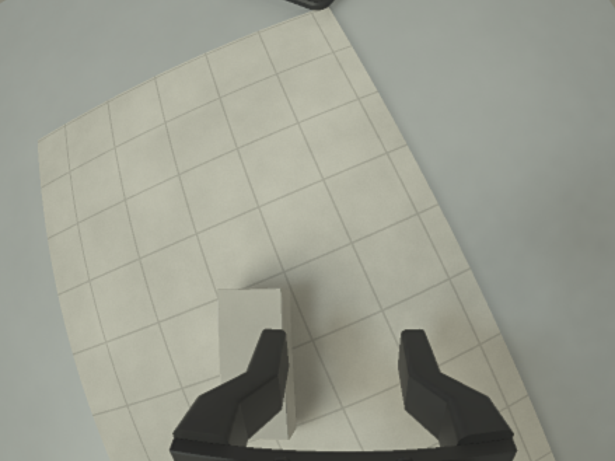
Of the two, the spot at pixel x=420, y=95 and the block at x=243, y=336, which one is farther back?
spot at pixel x=420, y=95
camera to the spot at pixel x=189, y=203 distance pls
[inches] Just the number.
9.0
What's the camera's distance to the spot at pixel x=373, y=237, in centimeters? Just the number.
21.1
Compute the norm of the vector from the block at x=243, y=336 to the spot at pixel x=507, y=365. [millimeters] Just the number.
132
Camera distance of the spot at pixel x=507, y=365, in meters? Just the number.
0.187
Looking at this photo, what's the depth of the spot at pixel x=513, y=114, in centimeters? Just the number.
21.9
